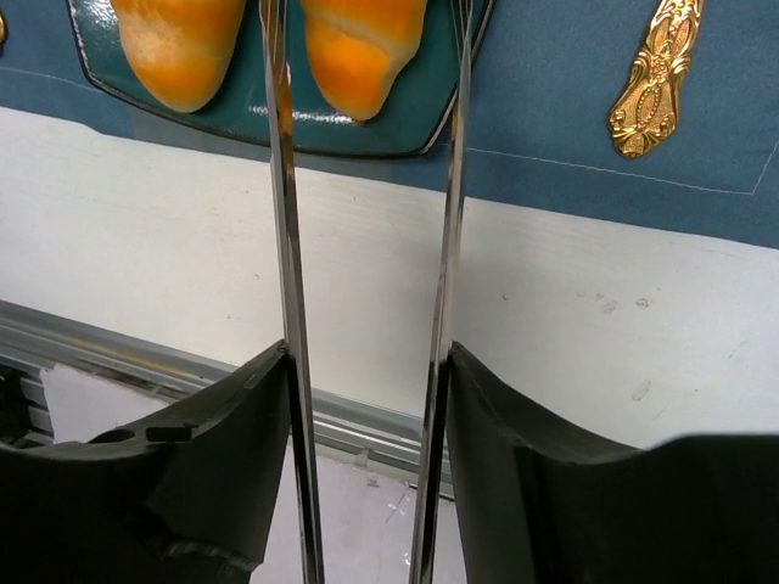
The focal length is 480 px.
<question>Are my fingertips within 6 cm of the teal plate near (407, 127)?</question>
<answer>No</answer>
